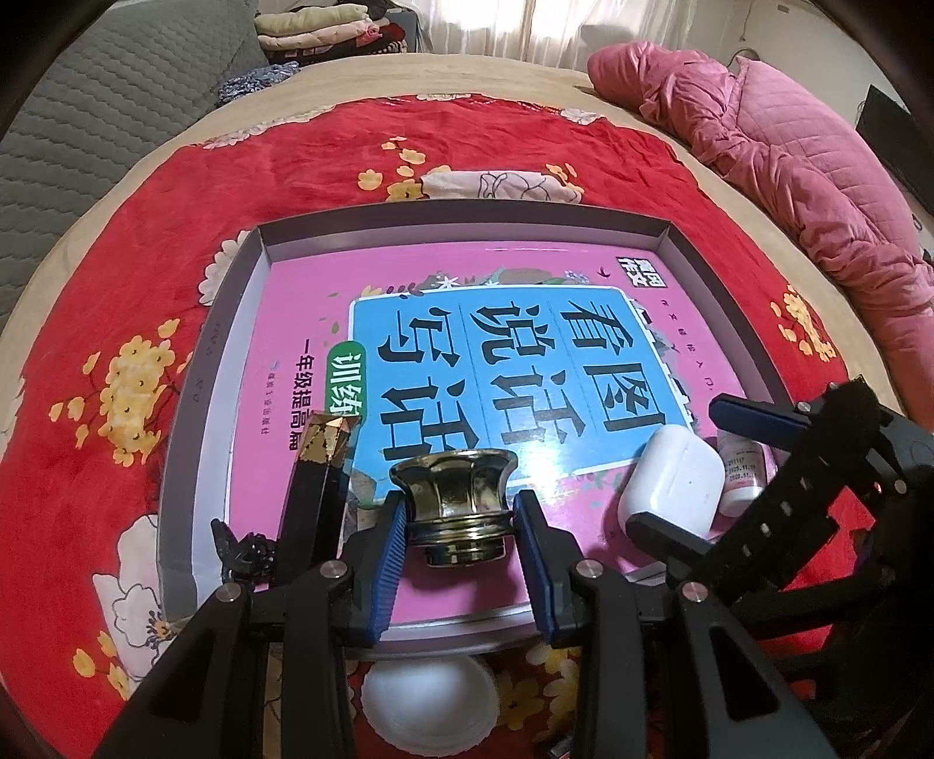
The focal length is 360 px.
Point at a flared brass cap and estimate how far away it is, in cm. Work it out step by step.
Position in the image: (456, 478)
Endpoints: (451, 450), (470, 565)
Size in pixels = sqrt((470 - 451)^2 + (565 - 450)^2) = 117 px
True size ≈ 3.6 cm
Depth = focal length * true size / size in pixels = 360 * 3.6 / 117 = 11.1 cm
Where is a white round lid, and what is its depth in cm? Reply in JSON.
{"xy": [429, 701], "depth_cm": 10.0}
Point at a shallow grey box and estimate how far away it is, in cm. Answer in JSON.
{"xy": [174, 443], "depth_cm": 10.9}
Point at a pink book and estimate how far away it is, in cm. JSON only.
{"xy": [304, 326], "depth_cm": 17.5}
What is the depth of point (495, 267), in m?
0.207
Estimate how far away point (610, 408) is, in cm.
16.2
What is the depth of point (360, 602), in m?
0.068
